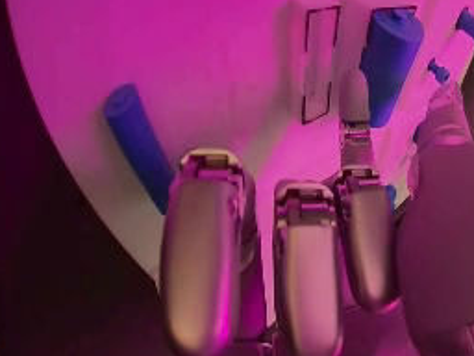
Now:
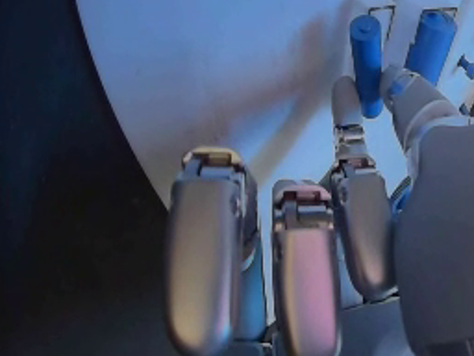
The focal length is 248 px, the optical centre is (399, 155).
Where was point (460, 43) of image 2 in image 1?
[428, 46]
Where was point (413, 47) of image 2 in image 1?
[366, 50]
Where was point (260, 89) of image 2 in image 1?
[200, 105]
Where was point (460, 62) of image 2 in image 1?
[429, 66]
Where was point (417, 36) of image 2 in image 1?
[368, 37]
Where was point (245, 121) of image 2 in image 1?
[188, 138]
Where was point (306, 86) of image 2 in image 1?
[252, 98]
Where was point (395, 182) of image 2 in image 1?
hidden
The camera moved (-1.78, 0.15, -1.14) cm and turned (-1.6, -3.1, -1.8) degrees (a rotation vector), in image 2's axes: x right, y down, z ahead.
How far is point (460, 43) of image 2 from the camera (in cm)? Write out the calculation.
Match in image 1: (428, 46)
Lens distortion: too large to triangulate
Estimated depth ≈ 21.9 cm
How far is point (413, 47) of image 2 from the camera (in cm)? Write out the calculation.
Match in image 1: (366, 50)
Lens distortion: too large to triangulate
Estimated depth ≈ 14.6 cm
